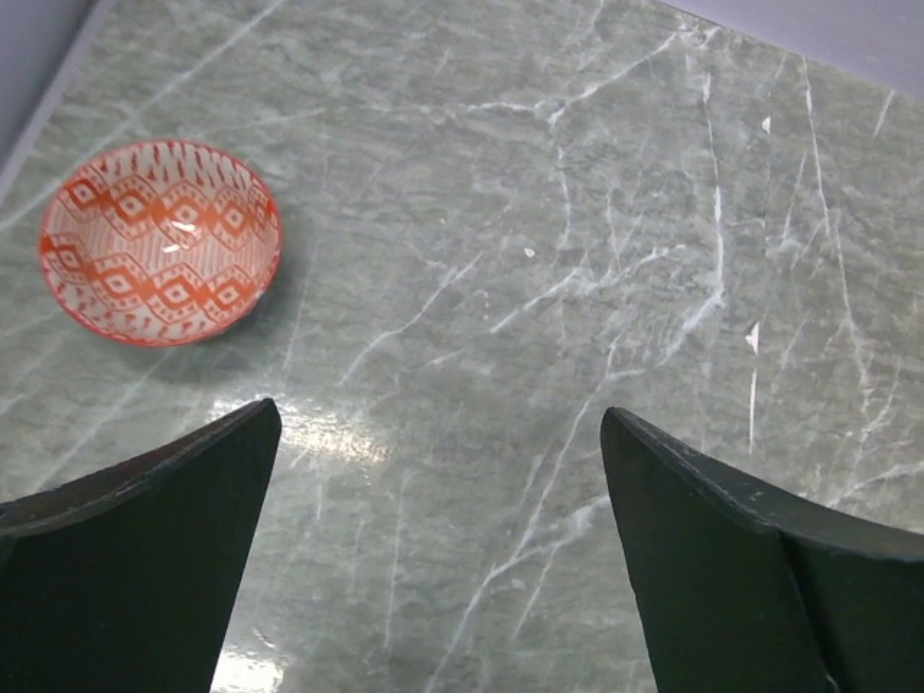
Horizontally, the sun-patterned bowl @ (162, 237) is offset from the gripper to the left.
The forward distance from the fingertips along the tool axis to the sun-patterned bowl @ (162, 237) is 18.2cm.
